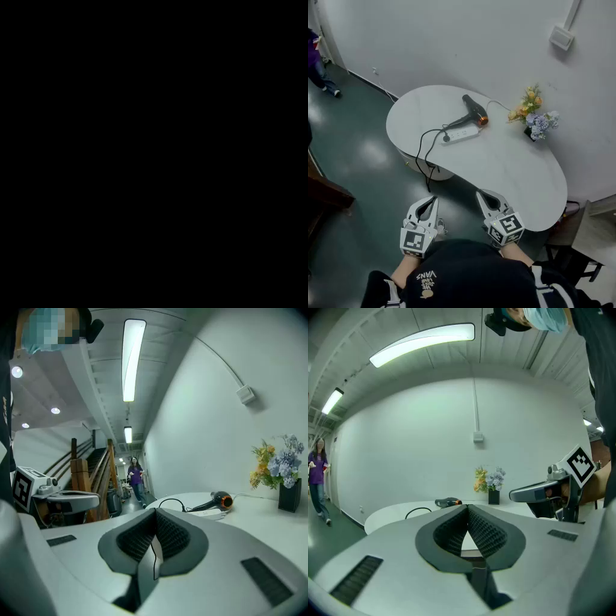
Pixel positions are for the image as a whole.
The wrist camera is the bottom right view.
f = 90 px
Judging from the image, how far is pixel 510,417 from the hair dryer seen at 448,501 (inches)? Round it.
Straight line: 41 inches.
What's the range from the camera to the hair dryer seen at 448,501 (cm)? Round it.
Roughly 61 centimeters from the viewpoint.
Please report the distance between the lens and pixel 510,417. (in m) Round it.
Looks like 0.87 meters.
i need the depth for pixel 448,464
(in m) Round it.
It's 0.89 meters away.
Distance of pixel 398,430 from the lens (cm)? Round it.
Looks like 102 centimeters.
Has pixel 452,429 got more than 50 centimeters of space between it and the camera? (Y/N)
Y
